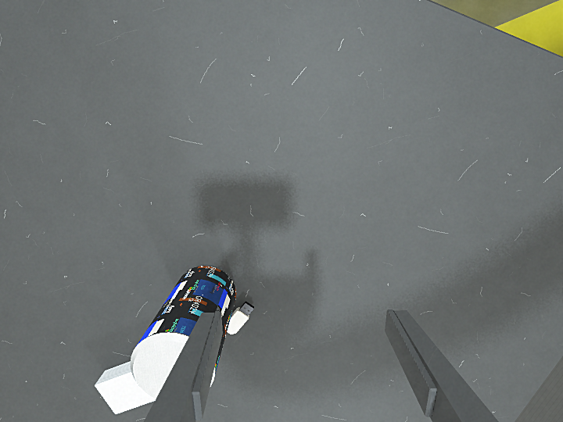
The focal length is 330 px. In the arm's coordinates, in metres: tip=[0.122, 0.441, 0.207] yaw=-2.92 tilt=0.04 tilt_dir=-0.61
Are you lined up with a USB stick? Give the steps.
USB stick: pixel (239, 317)
Where the gripper would land: (293, 194)
Offset right in the picture ≈ -0.060 m
Offset up in the picture ≈ -0.139 m
Picture right, in the arm's axes = (cos(yaw), sin(yaw)) = (cos(-2.92), sin(-2.92)) = (-0.976, -0.220)
Picture up, in the arm's axes = (-sin(yaw), cos(yaw)) = (0.220, -0.976)
Move = offset right × picture right + offset up × picture up = -0.060 × (-0.976, -0.220) + (-0.139) × (0.220, -0.976) = (0.028, 0.149) m
Target = tip + move = (0.122, 0.441) + (0.028, 0.149) = (0.150, 0.590) m
Distance to move = √(0.028² + 0.149²) = 0.152 m
Lined up (within 0.02 m)? 0.152 ≥ 0.02, so no
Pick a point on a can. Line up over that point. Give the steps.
Can: pixel (179, 323)
Where the gripper would land: (293, 194)
Offset right in the picture ≈ -0.091 m
Offset up in the picture ≈ -0.078 m
Picture right, in the arm's axes = (cos(yaw), sin(yaw)) = (cos(-2.92), sin(-2.92)) = (-0.976, -0.220)
Picture up, in the arm's axes = (-sin(yaw), cos(yaw)) = (0.220, -0.976)
Move = offset right × picture right + offset up × picture up = -0.091 × (-0.976, -0.220) + (-0.078) × (0.220, -0.976) = (0.072, 0.096) m
Target = tip + move = (0.122, 0.441) + (0.072, 0.096) = (0.194, 0.537) m
Distance to move = √(0.072² + 0.096²) = 0.120 m
Already lined up (within 0.02 m)? 0.120 ≥ 0.02, so no
